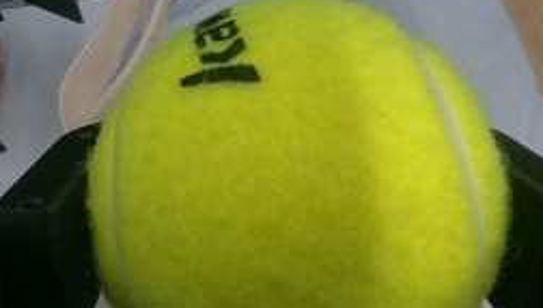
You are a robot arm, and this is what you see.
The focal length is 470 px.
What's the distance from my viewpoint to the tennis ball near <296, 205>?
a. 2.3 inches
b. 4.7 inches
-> a.
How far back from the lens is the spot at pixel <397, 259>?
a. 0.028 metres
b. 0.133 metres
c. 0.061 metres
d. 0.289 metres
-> c.
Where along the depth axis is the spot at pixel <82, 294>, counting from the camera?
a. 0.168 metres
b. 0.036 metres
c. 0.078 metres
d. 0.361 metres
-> c.
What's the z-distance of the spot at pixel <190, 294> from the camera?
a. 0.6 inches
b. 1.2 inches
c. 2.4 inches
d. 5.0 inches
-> c.
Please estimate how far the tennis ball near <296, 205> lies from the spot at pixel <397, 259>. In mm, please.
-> 15 millimetres.
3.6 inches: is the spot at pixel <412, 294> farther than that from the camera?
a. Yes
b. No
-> b.
